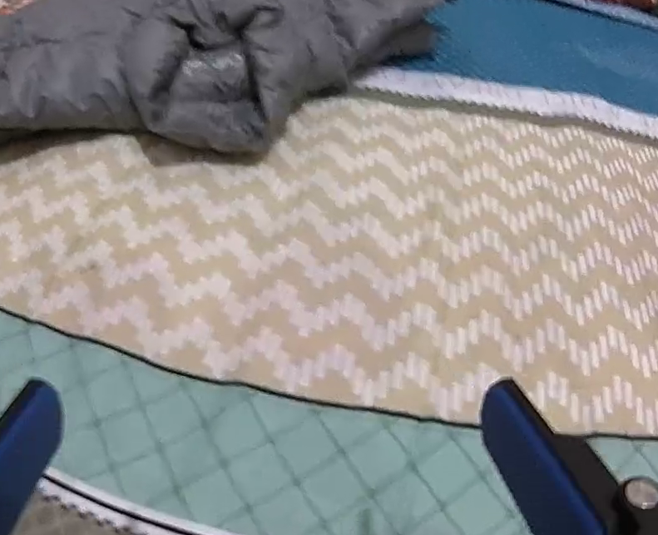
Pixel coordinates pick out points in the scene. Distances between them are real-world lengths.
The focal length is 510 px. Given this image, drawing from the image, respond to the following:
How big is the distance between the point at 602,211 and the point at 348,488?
10.30 inches

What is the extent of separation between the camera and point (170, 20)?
36.2 centimetres

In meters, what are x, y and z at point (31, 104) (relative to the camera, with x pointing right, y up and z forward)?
(-0.227, 0.126, 0.332)

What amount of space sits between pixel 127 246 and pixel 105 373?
9.1 cm

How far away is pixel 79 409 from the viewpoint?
24.0 cm

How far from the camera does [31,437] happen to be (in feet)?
0.289

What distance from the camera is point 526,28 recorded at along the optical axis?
521mm

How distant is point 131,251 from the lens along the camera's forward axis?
30.8 centimetres

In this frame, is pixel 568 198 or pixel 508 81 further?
pixel 508 81

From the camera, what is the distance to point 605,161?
0.371 m

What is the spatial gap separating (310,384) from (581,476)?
0.631 ft

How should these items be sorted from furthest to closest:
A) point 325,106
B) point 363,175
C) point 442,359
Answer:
point 325,106, point 363,175, point 442,359

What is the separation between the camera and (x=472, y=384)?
26.0cm

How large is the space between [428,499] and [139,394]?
6.14 inches

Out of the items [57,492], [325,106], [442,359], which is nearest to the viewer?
[57,492]

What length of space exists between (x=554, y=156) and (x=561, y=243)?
94 mm

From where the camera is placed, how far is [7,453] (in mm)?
78

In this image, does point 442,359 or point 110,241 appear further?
point 110,241

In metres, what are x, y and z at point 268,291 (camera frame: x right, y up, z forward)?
(-0.035, -0.014, 0.297)

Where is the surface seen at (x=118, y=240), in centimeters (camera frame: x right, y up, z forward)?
(-13.6, 1.7, 31.3)

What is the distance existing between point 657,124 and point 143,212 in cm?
47.1

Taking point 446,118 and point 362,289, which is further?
point 446,118

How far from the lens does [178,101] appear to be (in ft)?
1.120
